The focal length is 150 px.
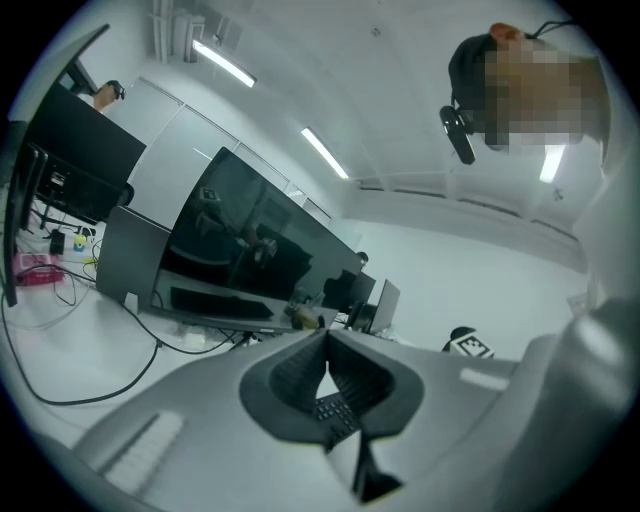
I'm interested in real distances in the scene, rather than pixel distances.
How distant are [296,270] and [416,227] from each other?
2.984 meters

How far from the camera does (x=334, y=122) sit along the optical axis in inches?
89.87

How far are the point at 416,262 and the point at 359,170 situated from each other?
2.472 meters

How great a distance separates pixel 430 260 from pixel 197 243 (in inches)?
114.38

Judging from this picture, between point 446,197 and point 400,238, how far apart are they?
1340 millimetres

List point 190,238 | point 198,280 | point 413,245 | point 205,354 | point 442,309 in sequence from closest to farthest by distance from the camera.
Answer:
1. point 190,238
2. point 198,280
3. point 205,354
4. point 442,309
5. point 413,245

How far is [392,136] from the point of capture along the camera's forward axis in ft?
6.881

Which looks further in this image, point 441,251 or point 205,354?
point 441,251

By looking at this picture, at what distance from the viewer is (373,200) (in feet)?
11.809

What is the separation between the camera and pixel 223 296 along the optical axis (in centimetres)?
30.6

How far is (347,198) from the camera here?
157.27 inches

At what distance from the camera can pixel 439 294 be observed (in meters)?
1.978

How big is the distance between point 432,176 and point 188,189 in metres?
4.334

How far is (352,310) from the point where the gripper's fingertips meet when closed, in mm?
1002

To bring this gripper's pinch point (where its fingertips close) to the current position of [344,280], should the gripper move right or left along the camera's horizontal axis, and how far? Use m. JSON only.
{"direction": "right", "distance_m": 0.079}

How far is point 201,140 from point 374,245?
11.974ft

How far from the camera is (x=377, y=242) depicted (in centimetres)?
302.7

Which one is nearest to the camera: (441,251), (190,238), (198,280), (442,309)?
(190,238)

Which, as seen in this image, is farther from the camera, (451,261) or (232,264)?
(451,261)

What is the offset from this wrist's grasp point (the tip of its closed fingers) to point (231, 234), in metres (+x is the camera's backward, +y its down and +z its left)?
(-0.176, -0.098, 0.199)

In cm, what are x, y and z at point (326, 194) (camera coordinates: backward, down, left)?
(-350.8, -149.0, -9.1)

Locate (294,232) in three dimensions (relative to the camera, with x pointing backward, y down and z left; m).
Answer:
(-0.388, -0.061, 0.074)

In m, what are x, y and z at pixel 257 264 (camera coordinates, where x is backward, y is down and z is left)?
(-0.344, 0.021, 0.156)

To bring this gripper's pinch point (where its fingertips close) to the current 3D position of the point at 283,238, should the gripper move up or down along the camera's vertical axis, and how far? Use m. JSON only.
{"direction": "up", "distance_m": 0.097}

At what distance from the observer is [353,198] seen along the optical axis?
13.333 feet

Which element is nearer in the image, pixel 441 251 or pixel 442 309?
pixel 442 309

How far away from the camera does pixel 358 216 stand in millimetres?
3663
